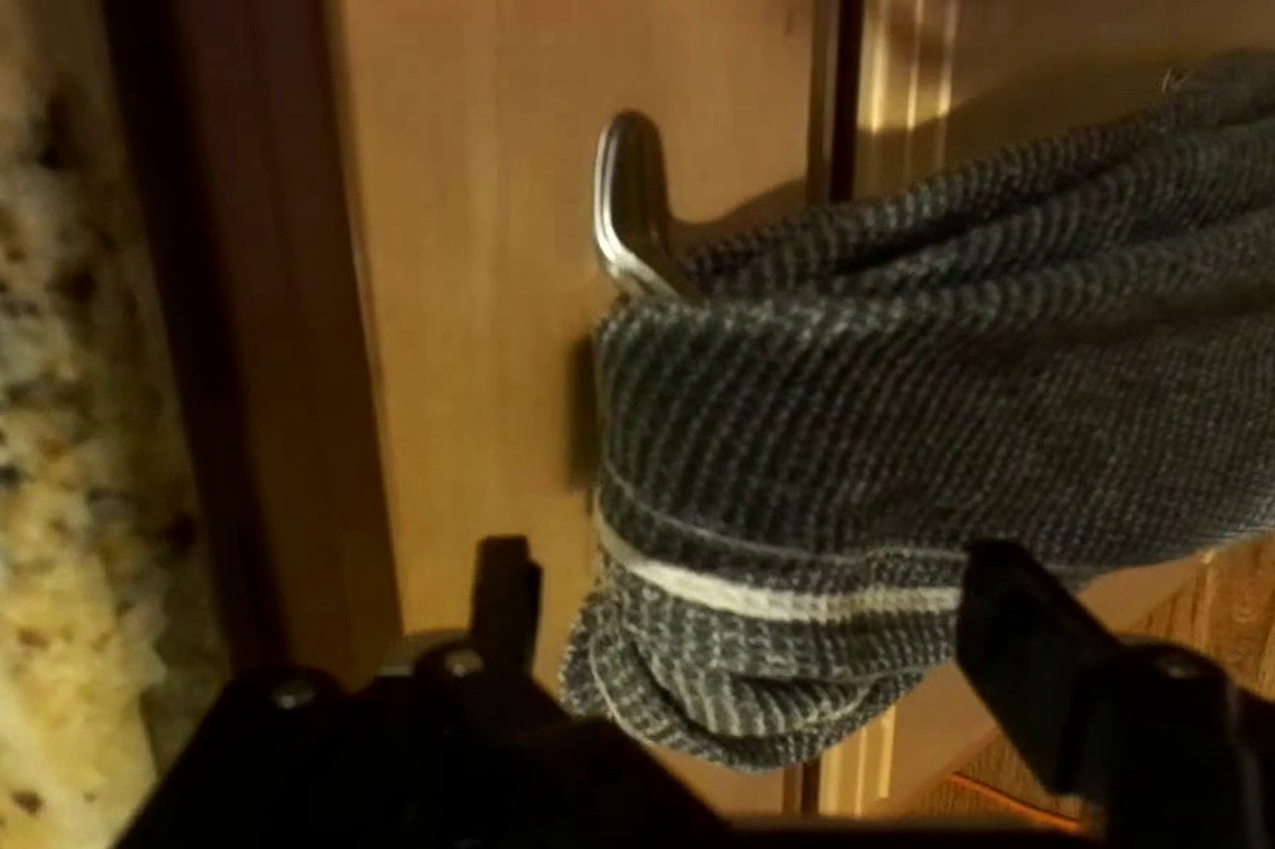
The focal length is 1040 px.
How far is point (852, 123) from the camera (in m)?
0.229
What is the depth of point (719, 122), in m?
0.194
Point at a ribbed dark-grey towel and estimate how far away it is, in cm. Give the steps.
Position in the image: (1098, 355)
Endpoints: (940, 177), (1089, 576)
Span in the image = sqrt((1089 - 940)^2 + (576 - 177)^2) = 426 px
True span: about 8.7 cm
Distance = focal length * true span / span in the image = 1040 * 8.7 / 426 = 21.2 cm
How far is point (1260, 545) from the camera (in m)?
0.870
